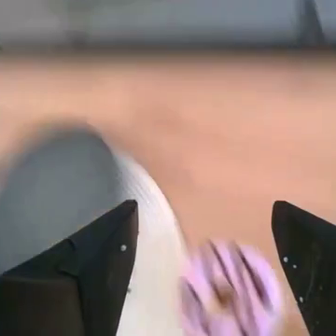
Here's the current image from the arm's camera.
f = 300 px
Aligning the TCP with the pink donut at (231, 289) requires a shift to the right.
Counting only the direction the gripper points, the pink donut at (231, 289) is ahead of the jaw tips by 3.9 in.
